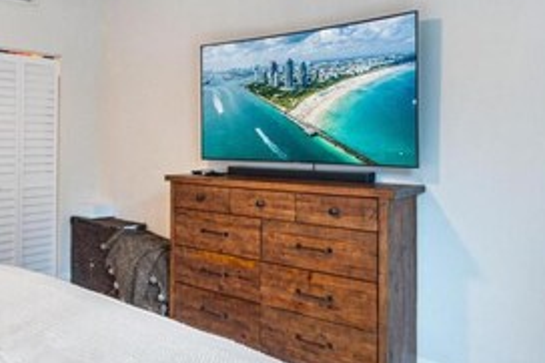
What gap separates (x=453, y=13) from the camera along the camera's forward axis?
10.0ft

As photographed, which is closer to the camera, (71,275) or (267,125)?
(267,125)

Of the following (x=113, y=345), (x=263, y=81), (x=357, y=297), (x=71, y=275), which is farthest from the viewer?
(x=71, y=275)

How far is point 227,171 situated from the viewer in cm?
367

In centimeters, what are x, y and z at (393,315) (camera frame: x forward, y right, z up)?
(293, 53, -63)

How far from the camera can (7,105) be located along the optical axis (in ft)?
12.6

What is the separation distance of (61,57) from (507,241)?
3.27 metres

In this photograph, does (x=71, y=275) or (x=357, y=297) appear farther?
(x=71, y=275)

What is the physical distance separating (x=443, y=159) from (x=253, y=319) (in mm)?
1303

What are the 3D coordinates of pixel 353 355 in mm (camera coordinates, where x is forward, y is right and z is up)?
(2921, 341, -828)

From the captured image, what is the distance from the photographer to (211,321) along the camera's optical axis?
3341mm

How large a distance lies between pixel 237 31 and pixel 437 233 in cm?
175

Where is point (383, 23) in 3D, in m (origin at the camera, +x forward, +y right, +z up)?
(3.02, 0.53, 0.83)

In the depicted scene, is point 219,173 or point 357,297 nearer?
point 357,297

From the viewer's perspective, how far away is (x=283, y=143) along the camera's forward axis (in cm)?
342

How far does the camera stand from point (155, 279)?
143 inches

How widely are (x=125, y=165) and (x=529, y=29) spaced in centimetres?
287

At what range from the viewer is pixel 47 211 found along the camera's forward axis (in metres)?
4.20

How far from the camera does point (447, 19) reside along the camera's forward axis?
3078mm

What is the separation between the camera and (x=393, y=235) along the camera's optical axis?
2.90m

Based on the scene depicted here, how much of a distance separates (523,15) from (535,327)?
1.44m

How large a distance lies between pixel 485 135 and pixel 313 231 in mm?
944

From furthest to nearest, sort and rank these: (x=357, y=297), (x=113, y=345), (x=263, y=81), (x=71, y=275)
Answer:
(x=71, y=275), (x=263, y=81), (x=357, y=297), (x=113, y=345)
